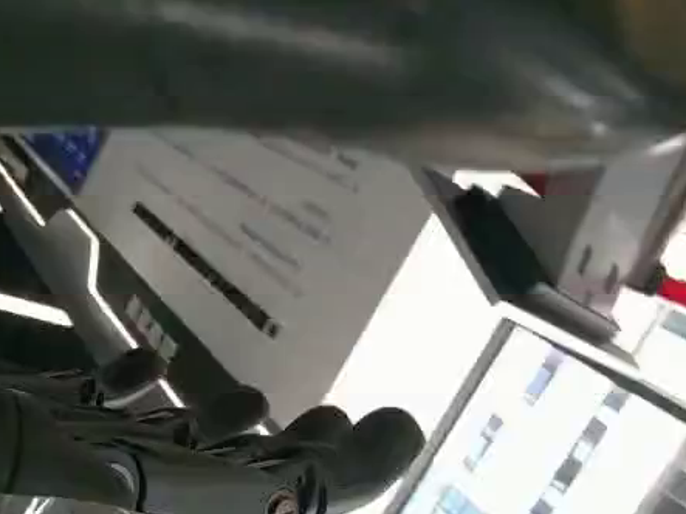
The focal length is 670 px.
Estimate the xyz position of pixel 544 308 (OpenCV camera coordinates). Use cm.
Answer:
(28.6, 7.5, 103.1)

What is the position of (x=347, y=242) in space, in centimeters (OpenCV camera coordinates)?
(0.8, -6.7, 303.4)

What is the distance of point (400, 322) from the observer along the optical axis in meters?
3.041

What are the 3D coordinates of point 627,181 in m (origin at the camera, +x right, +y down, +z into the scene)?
(0.436, -0.118, 1.123)

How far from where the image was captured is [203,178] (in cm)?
367.4

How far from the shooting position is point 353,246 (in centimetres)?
300.7

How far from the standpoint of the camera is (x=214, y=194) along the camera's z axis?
360.6 centimetres

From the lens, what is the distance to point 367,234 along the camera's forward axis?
9.783 ft

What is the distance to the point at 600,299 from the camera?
116.4 cm

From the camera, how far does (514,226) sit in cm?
110.8

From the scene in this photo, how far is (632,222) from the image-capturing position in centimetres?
117.7

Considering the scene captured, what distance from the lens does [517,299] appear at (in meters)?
0.983
